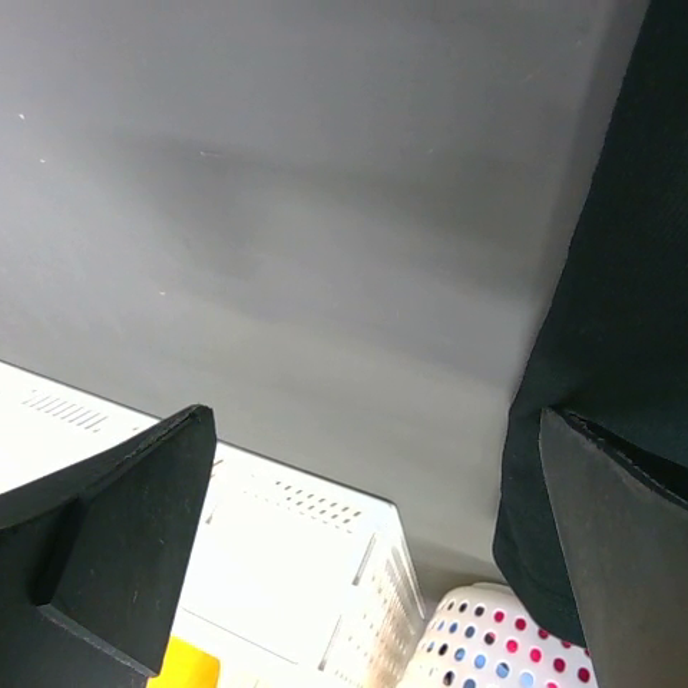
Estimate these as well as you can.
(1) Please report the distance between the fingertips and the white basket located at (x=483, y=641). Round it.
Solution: 19 cm.
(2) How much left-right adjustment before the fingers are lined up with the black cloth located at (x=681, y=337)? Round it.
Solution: Right by 6 cm.
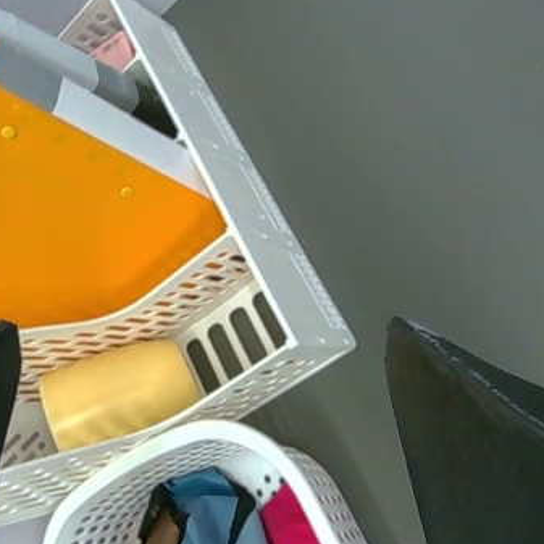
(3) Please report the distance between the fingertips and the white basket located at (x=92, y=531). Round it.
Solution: 38 cm.
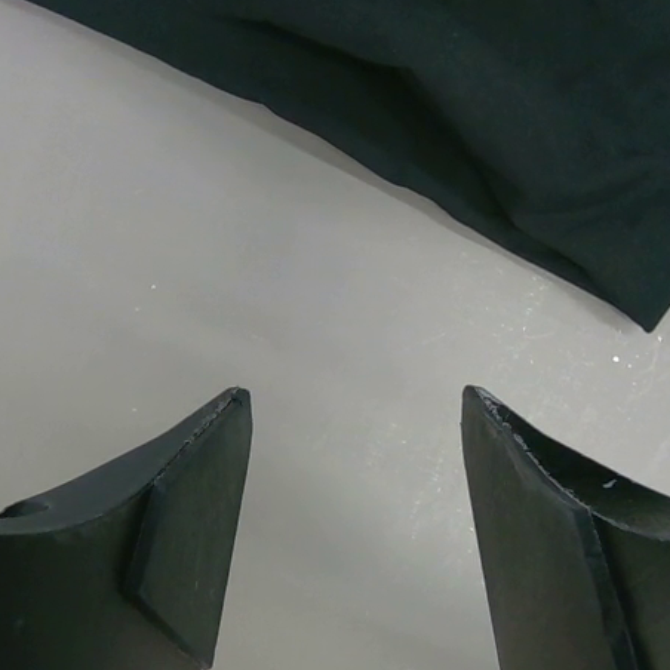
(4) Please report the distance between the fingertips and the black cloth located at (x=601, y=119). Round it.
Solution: 18 cm.
